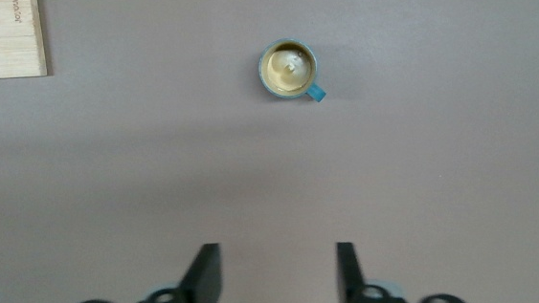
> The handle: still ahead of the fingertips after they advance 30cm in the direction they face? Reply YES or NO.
YES
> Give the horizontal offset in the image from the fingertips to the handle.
right: 3.6cm
